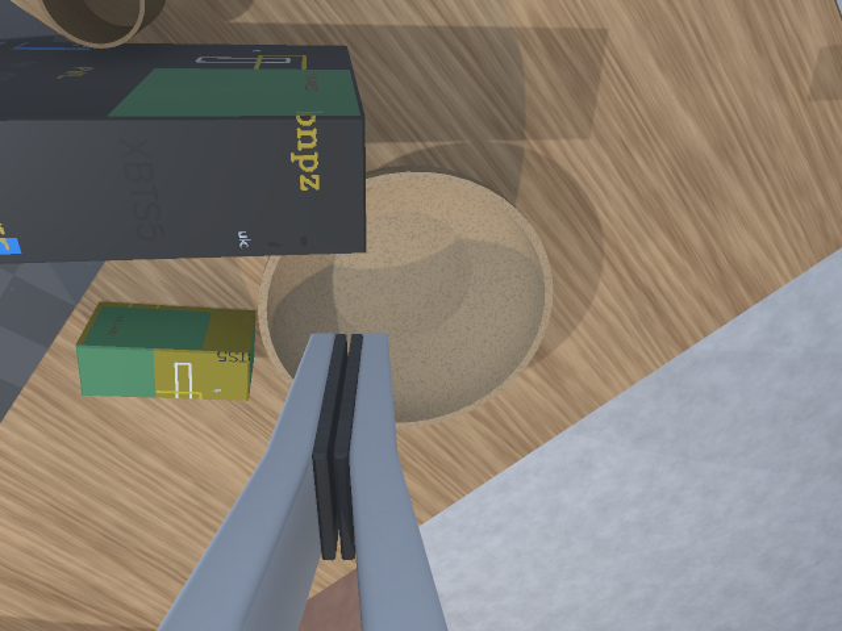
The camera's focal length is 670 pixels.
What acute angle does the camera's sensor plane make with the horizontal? 32 deg
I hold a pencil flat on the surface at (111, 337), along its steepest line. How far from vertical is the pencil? 0 deg
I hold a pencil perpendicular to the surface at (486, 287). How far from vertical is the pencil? 28 deg
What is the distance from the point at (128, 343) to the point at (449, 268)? 15.1 centimeters
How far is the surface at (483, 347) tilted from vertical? 44 deg
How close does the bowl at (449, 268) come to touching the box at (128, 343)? 0.7 centimeters
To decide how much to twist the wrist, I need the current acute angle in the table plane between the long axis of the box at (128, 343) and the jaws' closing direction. 9 deg
